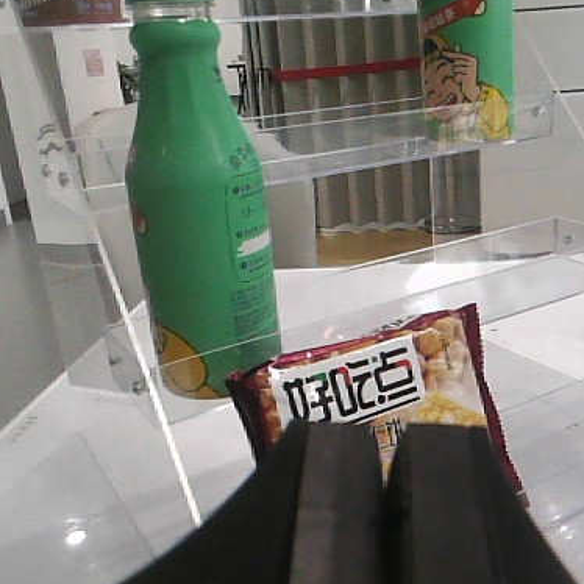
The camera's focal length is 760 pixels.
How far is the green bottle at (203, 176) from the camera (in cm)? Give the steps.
Physical span: about 6.4 cm
Opposite edges: (127, 188), (262, 167)
Span in the image = sqrt((262 - 127)^2 + (188 - 167)^2) = 137 px
Distance = focal length * physical span / span in the image = 760 * 6.4 / 137 = 35.5 cm
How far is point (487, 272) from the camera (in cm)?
47.4
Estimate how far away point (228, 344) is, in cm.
37.8
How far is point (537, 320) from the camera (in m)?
0.739
